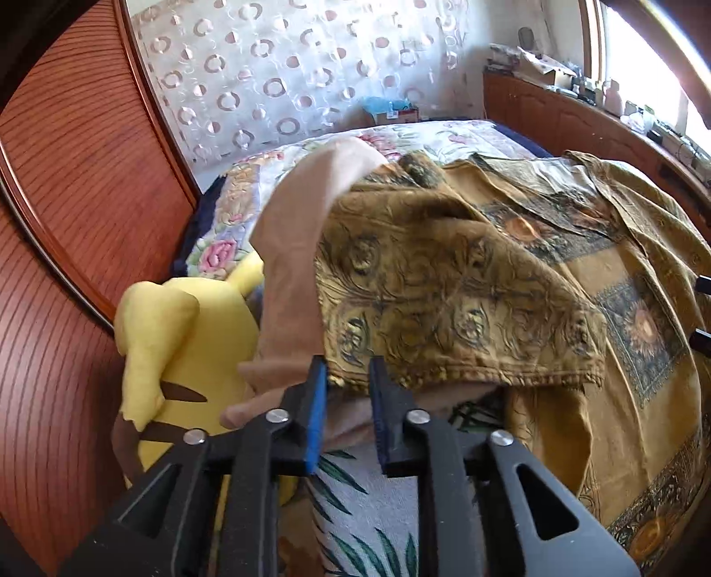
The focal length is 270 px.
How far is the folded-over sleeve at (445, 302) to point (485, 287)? 2.5 centimetres
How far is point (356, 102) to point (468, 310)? 195.3 centimetres
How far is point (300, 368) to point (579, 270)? 22.6 centimetres
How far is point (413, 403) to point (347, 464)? 7.0 centimetres
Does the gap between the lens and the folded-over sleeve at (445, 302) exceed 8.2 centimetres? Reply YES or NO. YES
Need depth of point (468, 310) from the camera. 12.7 centimetres
